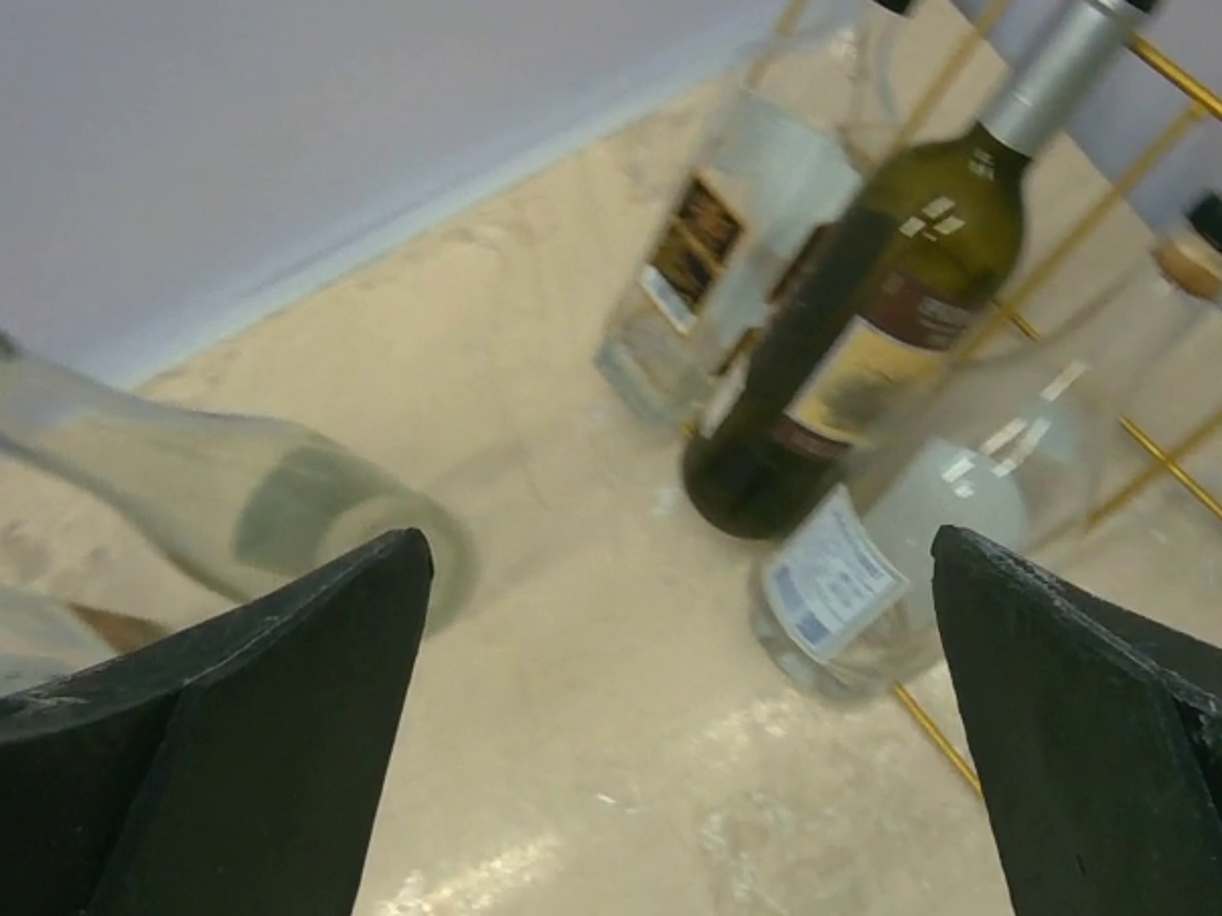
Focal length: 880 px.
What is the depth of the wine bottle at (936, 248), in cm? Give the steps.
Real size ≈ 6.6 cm
Opposite edges: (859, 192), (995, 291)
Size in the image = sqrt((995 - 859)^2 + (291 - 192)^2) = 168 px
Depth = focal length * real size / size in the image = 880 * 6.6 / 168 = 34.6 cm
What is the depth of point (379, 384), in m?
0.555
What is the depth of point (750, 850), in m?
0.432
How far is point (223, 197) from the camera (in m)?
0.543
